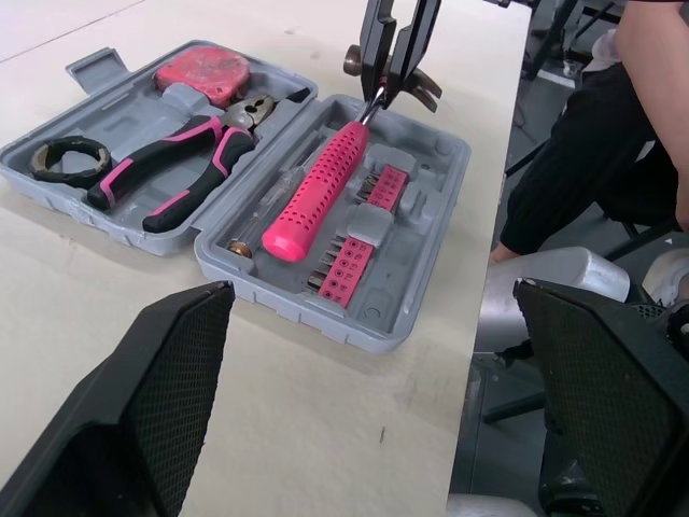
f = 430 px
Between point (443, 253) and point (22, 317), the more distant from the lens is point (443, 253).
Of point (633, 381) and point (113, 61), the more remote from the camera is point (113, 61).
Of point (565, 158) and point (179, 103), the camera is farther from point (565, 158).
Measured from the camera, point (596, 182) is 83.0 cm away.
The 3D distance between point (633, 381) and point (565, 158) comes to 89.7 cm.
